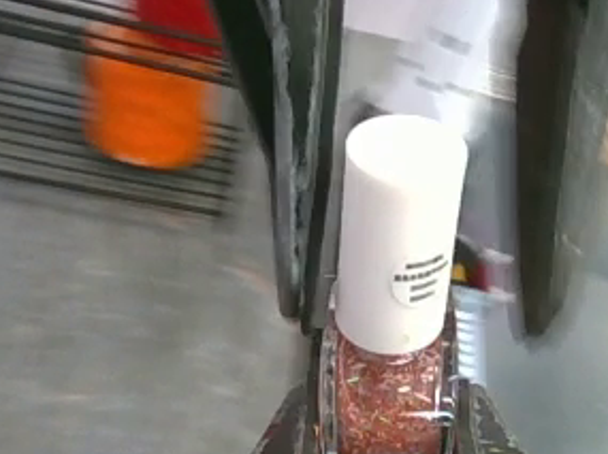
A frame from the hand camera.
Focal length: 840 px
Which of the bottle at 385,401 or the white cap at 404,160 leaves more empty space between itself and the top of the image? the bottle
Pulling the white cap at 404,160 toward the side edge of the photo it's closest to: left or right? right
